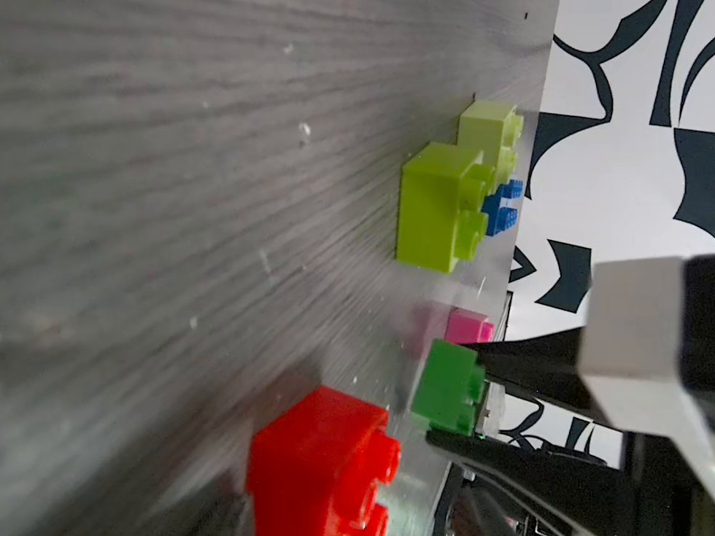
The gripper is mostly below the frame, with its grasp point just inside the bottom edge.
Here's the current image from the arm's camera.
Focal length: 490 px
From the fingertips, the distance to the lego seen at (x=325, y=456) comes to 13 mm.
